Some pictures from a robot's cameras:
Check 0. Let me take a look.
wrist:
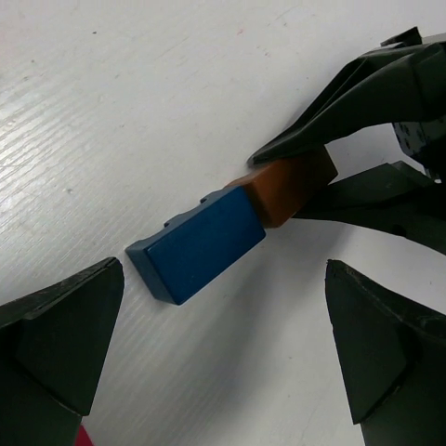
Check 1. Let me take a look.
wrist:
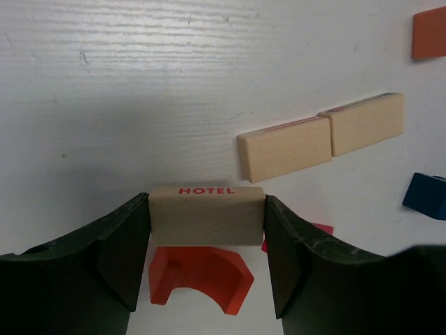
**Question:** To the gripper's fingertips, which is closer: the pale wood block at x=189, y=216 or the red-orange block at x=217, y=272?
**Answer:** the pale wood block

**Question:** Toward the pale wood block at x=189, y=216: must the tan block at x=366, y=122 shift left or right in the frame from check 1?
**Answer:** left

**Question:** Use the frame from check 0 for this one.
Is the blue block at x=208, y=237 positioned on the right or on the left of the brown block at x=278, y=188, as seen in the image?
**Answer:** left

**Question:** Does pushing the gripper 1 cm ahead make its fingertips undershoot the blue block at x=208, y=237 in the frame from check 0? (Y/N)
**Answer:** Y

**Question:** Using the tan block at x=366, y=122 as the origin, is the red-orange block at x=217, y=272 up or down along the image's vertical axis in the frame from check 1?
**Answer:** down

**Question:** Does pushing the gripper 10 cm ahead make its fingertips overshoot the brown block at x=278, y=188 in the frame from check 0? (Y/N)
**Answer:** Y

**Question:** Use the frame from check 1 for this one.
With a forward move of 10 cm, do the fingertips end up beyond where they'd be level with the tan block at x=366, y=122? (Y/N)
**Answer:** Y

